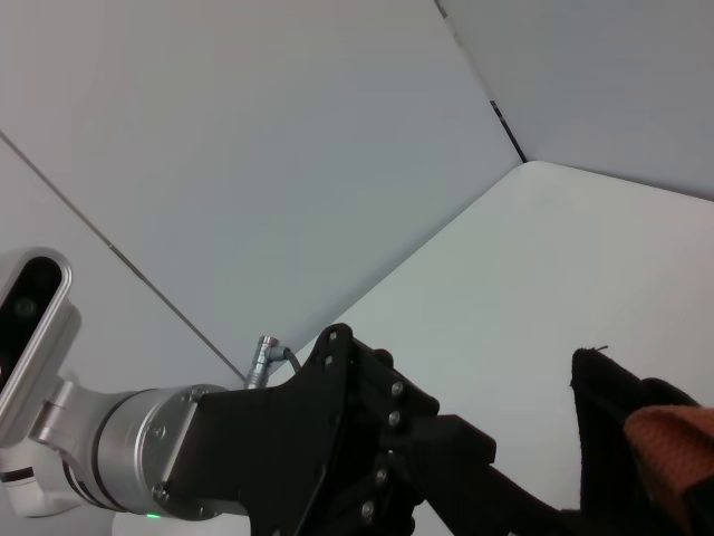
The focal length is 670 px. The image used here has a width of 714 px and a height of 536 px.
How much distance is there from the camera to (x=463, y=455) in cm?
17.0

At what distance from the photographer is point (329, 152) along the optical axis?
703 millimetres

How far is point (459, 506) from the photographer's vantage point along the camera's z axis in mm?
162

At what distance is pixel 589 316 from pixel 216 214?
0.369m

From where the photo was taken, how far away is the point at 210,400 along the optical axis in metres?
0.271

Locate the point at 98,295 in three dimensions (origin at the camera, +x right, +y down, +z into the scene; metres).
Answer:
(-0.258, 0.025, 0.660)

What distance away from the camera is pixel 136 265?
0.666m

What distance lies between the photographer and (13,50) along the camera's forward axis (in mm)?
573

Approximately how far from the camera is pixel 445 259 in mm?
701

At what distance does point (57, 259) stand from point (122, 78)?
371 mm

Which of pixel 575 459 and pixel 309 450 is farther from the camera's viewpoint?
pixel 575 459

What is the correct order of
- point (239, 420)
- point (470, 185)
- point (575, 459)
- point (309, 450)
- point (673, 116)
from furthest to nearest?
point (470, 185)
point (673, 116)
point (575, 459)
point (239, 420)
point (309, 450)

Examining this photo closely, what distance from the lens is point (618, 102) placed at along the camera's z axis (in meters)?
0.565

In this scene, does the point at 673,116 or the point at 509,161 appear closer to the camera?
the point at 673,116

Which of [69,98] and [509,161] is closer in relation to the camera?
[69,98]

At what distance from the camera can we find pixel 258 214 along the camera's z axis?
695 mm

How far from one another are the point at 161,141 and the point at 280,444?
48.5cm

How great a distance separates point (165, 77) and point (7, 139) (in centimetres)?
14.6

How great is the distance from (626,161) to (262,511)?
52.2cm

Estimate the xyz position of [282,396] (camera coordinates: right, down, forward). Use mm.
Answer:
(-28, 44, 231)

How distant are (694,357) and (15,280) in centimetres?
39.3

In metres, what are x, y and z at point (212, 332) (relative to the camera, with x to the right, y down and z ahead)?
(-0.161, 0.066, 0.715)

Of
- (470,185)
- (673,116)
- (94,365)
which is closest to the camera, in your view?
(673,116)
